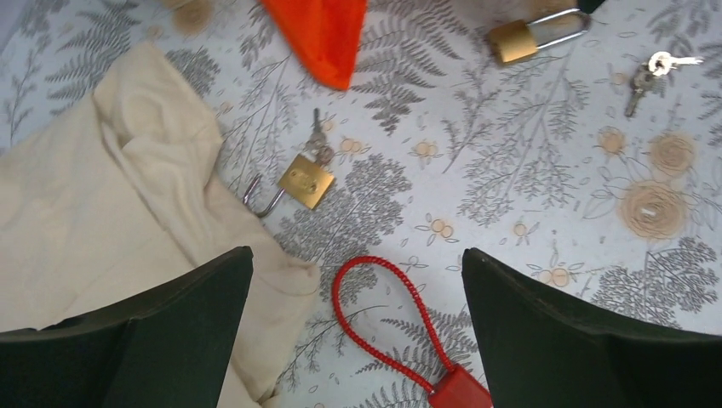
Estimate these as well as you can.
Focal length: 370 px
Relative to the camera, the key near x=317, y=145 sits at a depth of 11.8in.
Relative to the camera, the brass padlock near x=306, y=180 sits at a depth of 11.2in.
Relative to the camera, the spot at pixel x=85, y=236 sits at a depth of 10.3in.
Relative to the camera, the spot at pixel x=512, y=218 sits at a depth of 10.4in.
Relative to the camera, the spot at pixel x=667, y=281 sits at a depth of 9.5in.
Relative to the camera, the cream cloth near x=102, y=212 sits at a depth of 10.3in.
